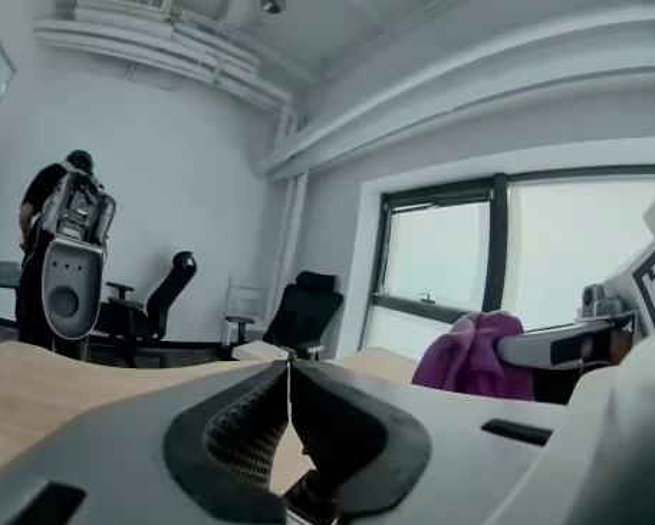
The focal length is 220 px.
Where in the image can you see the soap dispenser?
[310,505]

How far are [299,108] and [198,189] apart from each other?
153.2 centimetres

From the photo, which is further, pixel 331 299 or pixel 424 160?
pixel 331 299

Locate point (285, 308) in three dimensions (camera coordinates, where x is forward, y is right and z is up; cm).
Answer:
(173.1, -33.7, -37.8)

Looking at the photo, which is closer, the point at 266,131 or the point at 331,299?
the point at 331,299

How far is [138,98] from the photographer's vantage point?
1320 millimetres

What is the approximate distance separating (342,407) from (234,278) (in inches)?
90.41

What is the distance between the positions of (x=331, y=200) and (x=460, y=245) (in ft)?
3.73

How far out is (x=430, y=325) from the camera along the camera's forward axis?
1.53m

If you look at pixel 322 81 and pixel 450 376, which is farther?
pixel 322 81

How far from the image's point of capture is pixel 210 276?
1983 mm

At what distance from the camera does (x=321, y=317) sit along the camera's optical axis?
1.62m

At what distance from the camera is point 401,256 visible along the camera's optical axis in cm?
180.7

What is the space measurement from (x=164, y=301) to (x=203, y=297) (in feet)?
1.86

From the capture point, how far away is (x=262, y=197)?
2313mm

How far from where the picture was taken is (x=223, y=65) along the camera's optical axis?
1.43 meters

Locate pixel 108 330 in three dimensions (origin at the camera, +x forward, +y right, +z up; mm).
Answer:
(1017, -1485, -502)

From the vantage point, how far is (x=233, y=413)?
70 mm
